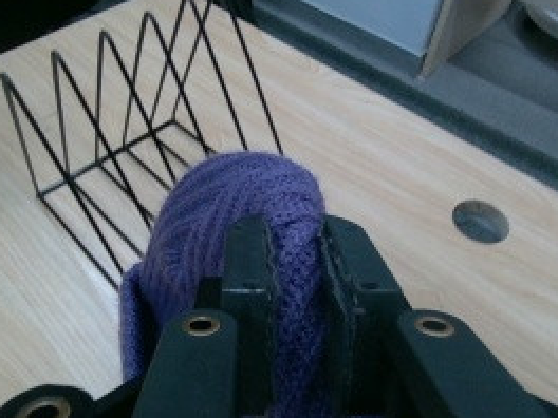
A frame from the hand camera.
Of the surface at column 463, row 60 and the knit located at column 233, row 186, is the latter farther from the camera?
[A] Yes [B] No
B
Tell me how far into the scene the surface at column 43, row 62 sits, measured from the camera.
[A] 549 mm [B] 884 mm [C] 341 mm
A
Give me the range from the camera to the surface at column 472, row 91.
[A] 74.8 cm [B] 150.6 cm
B
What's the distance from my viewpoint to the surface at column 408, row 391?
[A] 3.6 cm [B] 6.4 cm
B
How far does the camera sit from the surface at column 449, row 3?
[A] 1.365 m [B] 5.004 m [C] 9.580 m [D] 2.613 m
A
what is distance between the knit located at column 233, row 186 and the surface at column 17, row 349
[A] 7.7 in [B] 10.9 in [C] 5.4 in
B
